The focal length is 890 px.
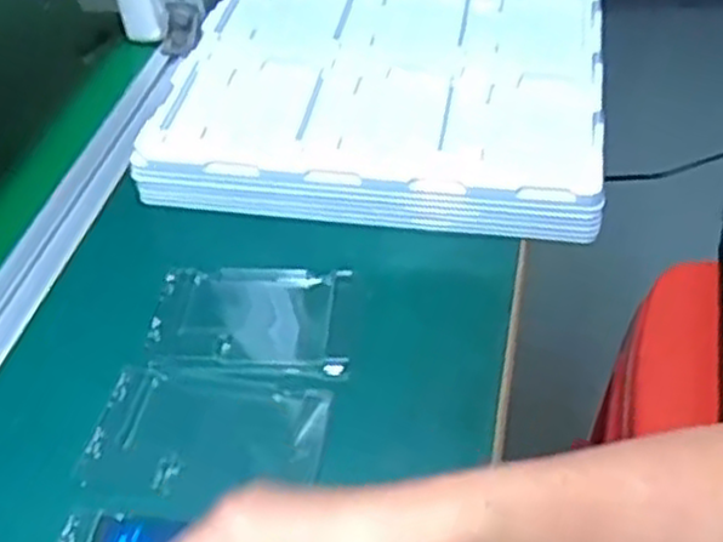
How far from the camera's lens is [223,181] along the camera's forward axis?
0.604m

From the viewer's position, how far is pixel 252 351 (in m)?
0.534

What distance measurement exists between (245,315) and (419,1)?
333mm

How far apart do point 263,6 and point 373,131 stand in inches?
8.17

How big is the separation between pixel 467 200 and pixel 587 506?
9.63 inches

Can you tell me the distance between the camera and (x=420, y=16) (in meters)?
0.714

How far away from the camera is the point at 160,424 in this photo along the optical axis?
1.655 ft

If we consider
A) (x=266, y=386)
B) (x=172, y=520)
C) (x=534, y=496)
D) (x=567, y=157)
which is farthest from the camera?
(x=567, y=157)

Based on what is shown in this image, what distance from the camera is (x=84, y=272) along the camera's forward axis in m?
0.599

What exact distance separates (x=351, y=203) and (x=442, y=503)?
273mm

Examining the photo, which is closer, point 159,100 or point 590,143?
point 590,143

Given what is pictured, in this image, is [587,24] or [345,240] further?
[587,24]

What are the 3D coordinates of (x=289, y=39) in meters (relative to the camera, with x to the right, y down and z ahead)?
(-0.058, -0.186, 0.703)

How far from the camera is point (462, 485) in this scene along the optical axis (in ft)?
1.228

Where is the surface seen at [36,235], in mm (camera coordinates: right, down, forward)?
(-220, -24, 608)

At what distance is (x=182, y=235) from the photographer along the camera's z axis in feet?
2.037

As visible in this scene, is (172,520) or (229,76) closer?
(172,520)

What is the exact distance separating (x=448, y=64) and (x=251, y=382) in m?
0.296

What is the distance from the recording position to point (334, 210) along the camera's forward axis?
60.5 centimetres

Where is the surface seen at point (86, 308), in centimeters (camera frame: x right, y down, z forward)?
(-17.7, 2.4, 58.1)

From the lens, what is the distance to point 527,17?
724mm

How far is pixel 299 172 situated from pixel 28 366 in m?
0.207

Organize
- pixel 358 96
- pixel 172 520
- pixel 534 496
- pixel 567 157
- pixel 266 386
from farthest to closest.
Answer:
pixel 358 96 > pixel 567 157 > pixel 266 386 > pixel 172 520 > pixel 534 496
